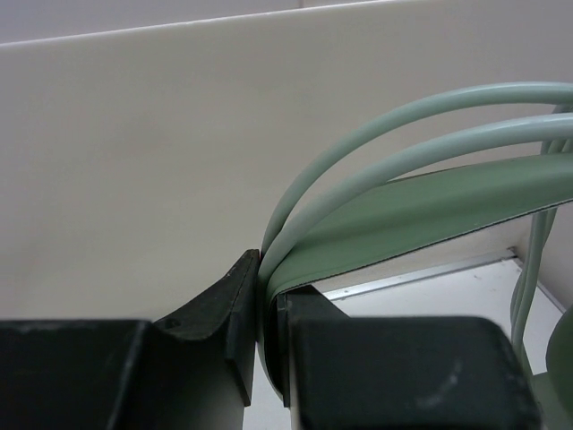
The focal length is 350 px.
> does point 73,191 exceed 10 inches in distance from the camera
Yes
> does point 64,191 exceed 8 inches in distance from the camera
Yes
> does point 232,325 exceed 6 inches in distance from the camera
No
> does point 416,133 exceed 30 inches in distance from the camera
No
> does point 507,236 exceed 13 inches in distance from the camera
Yes
